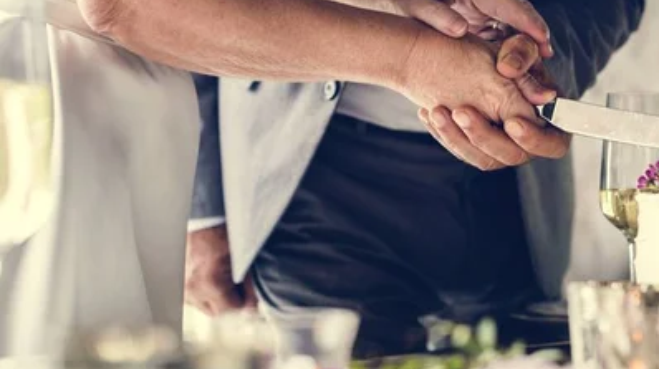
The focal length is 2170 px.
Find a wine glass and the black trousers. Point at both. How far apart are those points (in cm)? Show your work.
Wine glass: pixel (628, 167), depth ≈ 197.1 cm
Black trousers: pixel (396, 239), depth ≈ 260.5 cm
Offset in the image plane ≈ 25.7 cm
Depth offset = 260.5 - 197.1 = 63.4 cm
Straight-line distance = √(offset in the image plane² + depth offset²) = √(25.7² + 63.4²) = 68.4 cm
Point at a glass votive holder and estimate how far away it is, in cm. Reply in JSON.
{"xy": [641, 338], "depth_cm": 139.3}
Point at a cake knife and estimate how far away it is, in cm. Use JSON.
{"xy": [654, 129], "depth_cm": 192.9}
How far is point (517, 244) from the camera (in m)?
2.658
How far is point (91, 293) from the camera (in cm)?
179.6
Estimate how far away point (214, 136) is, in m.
2.685
